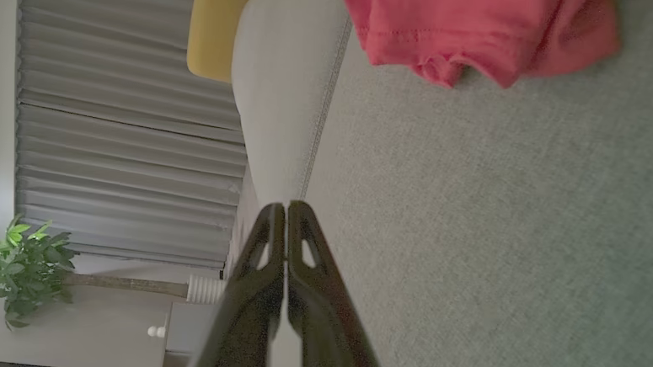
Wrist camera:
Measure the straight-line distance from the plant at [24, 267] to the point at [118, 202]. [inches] about 40 in
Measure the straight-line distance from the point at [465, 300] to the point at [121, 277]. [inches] about 152 in
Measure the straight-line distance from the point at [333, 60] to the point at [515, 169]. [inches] about 17 in
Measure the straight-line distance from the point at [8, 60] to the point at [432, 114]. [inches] about 156 in
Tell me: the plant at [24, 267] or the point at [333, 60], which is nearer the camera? the point at [333, 60]
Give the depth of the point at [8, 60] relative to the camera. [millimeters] about 3042 mm
